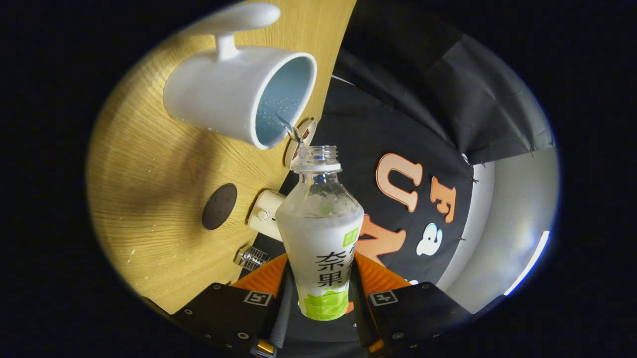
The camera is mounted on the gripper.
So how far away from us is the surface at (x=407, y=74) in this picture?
629 mm.
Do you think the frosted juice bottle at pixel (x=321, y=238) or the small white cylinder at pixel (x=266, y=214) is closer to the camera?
The frosted juice bottle.
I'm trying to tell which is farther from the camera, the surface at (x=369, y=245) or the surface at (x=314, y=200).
The surface at (x=369, y=245).
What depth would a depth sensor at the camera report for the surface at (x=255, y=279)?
87 mm.
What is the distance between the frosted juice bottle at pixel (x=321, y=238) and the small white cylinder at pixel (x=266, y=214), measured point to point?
364 mm.
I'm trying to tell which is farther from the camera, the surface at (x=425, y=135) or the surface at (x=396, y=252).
The surface at (x=425, y=135).
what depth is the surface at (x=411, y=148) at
854 mm.
